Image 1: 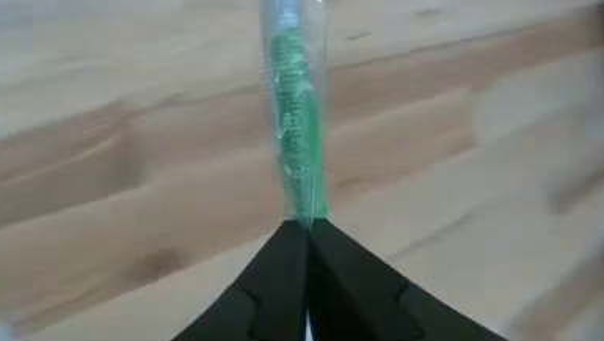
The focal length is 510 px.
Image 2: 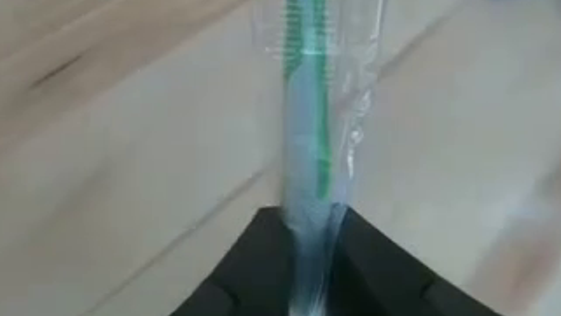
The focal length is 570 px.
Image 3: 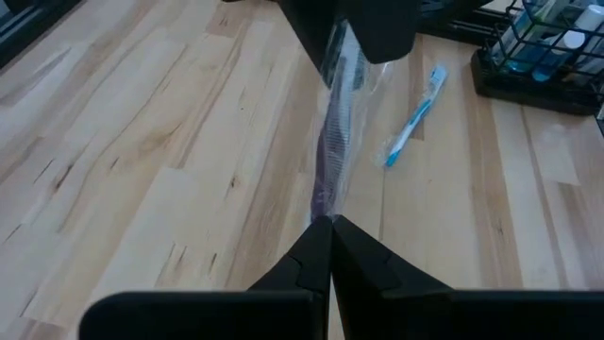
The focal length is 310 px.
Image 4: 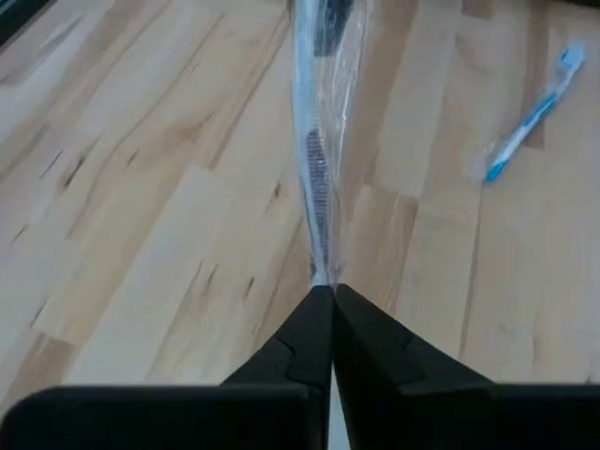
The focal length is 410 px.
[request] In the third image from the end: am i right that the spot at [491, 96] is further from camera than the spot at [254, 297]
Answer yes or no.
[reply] Yes
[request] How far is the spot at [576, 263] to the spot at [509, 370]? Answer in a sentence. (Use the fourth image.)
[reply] It's about 9.8 centimetres.
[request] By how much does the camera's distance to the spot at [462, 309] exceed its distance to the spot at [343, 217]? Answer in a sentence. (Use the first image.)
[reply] That's about 6.4 centimetres.
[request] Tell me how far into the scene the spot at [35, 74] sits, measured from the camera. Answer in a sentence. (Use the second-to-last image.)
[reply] I'd say 34.7 centimetres.
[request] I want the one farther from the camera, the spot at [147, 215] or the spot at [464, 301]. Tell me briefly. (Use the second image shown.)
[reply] Probably the spot at [147, 215].
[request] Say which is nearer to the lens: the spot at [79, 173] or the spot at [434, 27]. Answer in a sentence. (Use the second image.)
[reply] I'd say the spot at [79, 173].
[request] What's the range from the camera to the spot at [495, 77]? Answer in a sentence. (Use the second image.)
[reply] The depth is 23.6 centimetres.
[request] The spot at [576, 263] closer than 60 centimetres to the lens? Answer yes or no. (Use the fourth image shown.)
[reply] Yes
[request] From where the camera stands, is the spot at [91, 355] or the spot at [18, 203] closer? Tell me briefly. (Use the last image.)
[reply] Going with the spot at [91, 355].
